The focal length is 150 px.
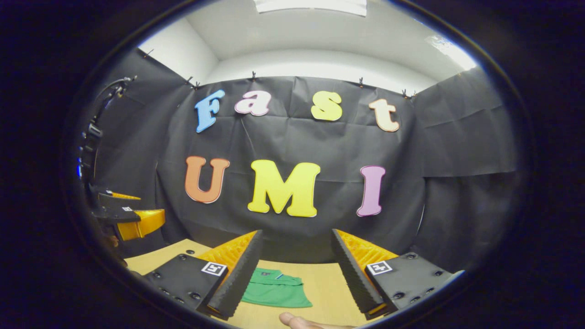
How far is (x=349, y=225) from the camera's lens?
69.1 centimetres

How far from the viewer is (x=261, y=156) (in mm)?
791

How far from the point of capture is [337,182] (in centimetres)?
73.8

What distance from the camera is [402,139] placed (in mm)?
734

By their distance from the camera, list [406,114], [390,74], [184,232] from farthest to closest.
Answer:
[390,74] → [406,114] → [184,232]

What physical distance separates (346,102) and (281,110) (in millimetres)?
446

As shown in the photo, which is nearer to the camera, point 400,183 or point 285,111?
point 400,183

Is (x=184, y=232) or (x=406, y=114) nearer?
(x=184, y=232)

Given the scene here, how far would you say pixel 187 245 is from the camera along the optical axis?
0.613 meters

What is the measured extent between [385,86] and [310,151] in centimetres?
106.6

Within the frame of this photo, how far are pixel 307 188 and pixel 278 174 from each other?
0.173 m

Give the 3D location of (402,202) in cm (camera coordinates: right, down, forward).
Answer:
(64.4, 22.6, 68.1)

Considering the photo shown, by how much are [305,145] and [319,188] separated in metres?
0.275

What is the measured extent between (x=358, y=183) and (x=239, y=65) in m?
1.794

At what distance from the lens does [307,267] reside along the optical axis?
25.46 inches

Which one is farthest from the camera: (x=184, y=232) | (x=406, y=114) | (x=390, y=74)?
(x=390, y=74)

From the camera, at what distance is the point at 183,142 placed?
2.689 feet

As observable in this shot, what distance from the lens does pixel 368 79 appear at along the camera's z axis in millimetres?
981

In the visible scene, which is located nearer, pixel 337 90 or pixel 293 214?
pixel 293 214

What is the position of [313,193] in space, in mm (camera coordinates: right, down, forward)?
(97, 139, 734)

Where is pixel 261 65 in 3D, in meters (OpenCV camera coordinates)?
(-0.349, -1.223, 1.136)

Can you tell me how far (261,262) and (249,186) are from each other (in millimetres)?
515

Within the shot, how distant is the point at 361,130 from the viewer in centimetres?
80.4
